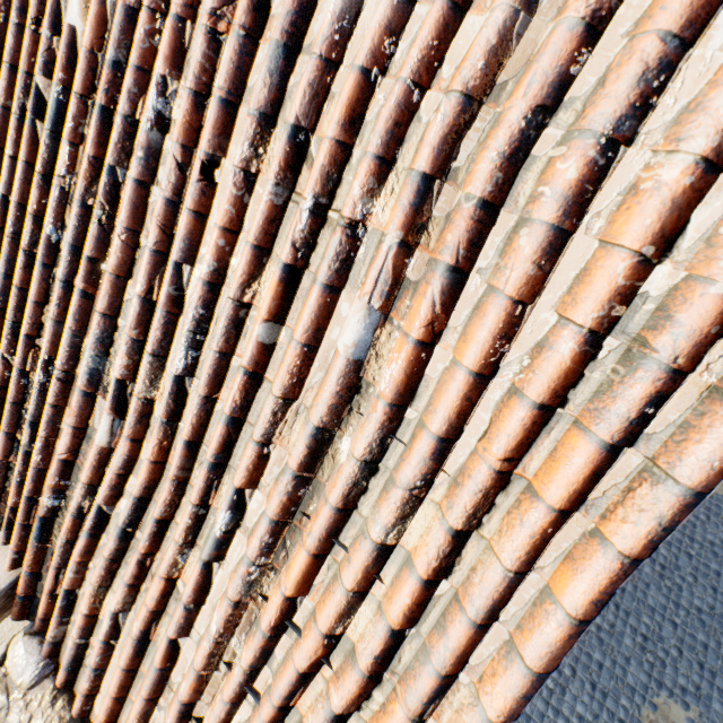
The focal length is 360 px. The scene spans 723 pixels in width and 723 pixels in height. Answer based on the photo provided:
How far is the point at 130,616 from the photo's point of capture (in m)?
1.87

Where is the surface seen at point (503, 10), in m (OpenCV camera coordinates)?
(0.37, -0.91, 0.94)

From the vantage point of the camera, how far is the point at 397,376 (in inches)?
44.3

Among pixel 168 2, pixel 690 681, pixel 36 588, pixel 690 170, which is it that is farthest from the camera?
pixel 690 681

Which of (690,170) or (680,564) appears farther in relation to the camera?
(680,564)

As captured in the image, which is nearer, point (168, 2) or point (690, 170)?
point (690, 170)

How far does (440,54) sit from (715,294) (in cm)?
96

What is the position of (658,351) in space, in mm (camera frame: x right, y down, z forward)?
(690, -22, 841)

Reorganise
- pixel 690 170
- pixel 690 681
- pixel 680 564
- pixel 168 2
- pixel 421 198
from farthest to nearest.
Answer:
pixel 680 564
pixel 690 681
pixel 168 2
pixel 421 198
pixel 690 170

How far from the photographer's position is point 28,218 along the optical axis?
77.3 inches

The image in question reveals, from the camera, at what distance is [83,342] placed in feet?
6.24

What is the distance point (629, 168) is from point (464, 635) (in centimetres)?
134

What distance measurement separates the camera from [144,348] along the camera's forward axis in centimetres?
172

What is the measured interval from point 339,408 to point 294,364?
0.23 metres

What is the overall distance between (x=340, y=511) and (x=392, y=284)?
798 millimetres

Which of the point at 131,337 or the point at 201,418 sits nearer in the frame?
the point at 201,418

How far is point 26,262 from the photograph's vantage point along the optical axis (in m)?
2.03

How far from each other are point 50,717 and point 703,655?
6755mm

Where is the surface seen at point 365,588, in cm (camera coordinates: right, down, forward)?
(1, 79, 126)

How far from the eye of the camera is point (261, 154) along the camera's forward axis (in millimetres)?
1334

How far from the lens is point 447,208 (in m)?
1.08

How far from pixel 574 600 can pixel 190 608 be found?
1.55 m

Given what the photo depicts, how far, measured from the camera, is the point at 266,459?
141 cm
